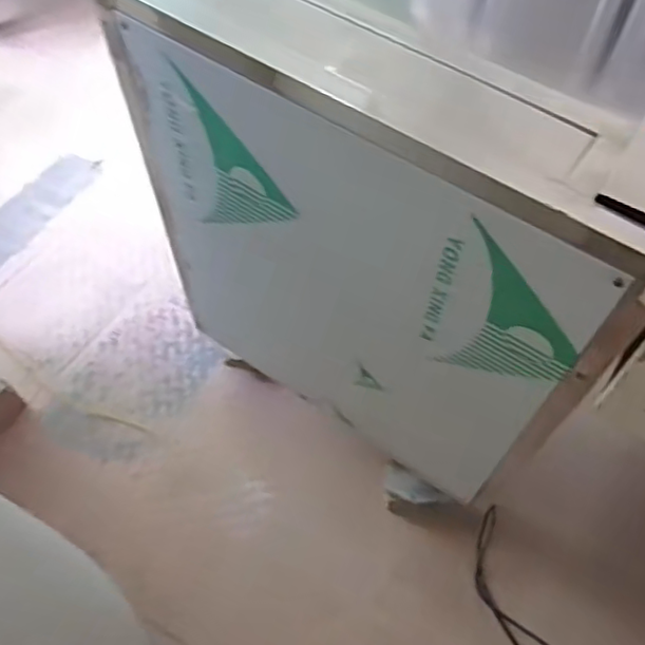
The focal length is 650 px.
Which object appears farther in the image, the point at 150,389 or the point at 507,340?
the point at 150,389

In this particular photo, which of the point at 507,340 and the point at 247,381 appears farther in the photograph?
the point at 247,381

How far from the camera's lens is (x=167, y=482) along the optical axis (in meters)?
1.567

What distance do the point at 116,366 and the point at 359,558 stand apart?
0.747 metres

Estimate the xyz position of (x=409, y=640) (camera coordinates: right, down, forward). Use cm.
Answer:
(17.9, 65.6, 131.7)

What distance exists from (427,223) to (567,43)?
0.674 m

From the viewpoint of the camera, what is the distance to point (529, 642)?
1287mm

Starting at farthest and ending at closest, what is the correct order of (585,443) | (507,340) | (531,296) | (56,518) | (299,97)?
(56,518)
(585,443)
(299,97)
(507,340)
(531,296)

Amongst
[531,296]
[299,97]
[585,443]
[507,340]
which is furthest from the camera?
[585,443]

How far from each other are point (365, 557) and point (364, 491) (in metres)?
0.139

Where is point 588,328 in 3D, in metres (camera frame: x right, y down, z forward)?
(0.272, 0.008, 0.661)

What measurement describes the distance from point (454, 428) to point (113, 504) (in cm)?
81.7

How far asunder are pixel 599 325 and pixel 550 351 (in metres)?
0.099

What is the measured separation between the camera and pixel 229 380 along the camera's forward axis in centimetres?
162.6

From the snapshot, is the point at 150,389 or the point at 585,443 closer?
the point at 585,443

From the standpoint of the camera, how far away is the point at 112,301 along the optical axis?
1.765m

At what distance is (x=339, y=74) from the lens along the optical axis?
2.821 ft

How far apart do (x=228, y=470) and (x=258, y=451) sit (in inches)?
3.42

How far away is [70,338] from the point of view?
1721 mm

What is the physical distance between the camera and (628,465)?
4.317ft

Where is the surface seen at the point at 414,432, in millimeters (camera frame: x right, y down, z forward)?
(186, 224, 1304)

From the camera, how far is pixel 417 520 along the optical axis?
1.368m

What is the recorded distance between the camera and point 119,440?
1.575 m
